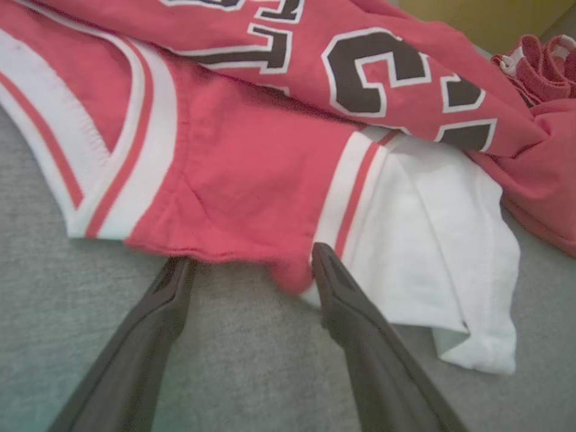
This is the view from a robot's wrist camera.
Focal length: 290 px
Q: Tell me how far into the scene pixel x=326, y=83 sits, measured from the camera. (in centimetres)
A: 12.9 cm
Q: please estimate depth for pixel x=219, y=342
(in centimetres)
A: 8.7 cm
Q: Length of the straight line joining pixel x=239, y=59 and pixel x=219, y=342, in centimetres?
A: 10.9 cm
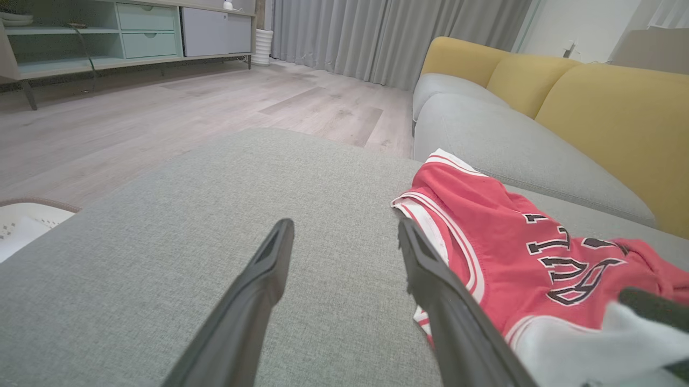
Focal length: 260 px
Q: Tell me how far into the scene pixel x=279, y=98 sits, measured from the camera. (in centimetres)
A: 201.4 cm
Q: please estimate depth for pixel x=367, y=112
(in centimetres)
A: 215.5 cm
Q: Length of the straight line joining pixel x=279, y=98 and pixel x=359, y=201, in centimetres?
A: 195.8 cm
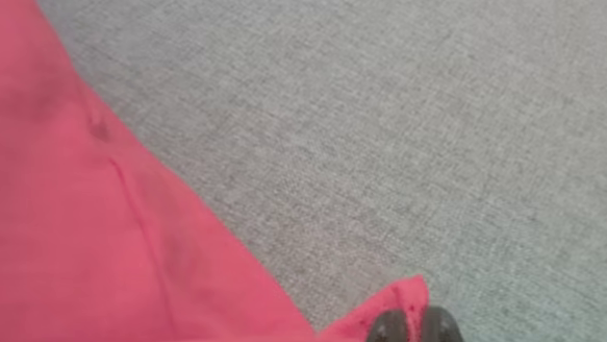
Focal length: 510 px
Q: Tell me how far into the scene pixel x=300, y=279 sits, measured from the camera. (in centimetres)
A: 12.3 cm
Q: please estimate depth for pixel x=428, y=16
(in centimetres)
A: 19.2 cm
Q: Length of the straight line joining pixel x=339, y=259 and pixel x=393, y=173, in centimetres?
A: 3.1 cm
